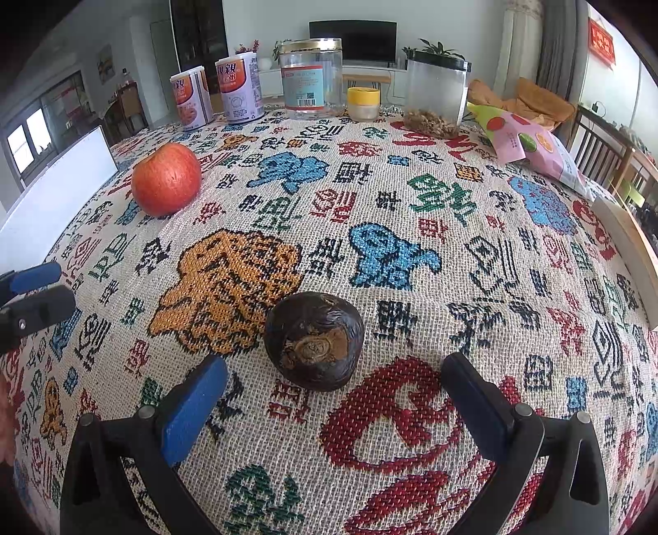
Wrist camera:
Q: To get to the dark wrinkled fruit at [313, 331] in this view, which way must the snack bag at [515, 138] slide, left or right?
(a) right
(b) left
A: (b) left
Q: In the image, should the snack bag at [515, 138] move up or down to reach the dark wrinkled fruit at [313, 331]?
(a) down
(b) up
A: (a) down
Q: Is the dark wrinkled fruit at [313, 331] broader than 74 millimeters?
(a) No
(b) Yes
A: (a) No
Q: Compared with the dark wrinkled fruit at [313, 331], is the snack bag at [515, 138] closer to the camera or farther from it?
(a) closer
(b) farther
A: (b) farther
